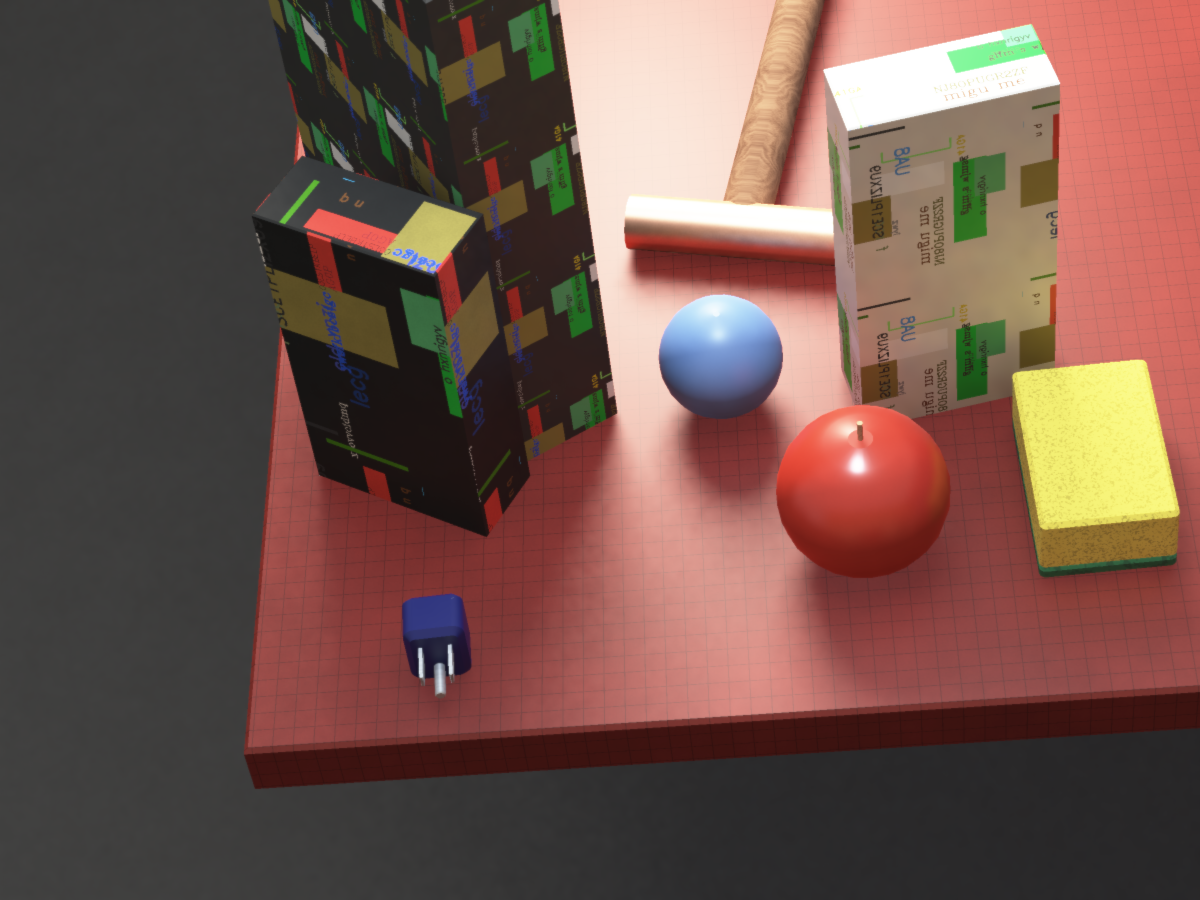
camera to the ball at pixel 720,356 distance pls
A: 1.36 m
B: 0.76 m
A
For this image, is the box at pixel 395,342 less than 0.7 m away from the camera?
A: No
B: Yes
A
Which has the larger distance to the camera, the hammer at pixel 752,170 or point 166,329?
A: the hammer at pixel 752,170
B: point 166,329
B
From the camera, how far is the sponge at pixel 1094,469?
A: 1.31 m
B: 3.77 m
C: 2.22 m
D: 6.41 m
A
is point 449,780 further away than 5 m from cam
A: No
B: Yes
A
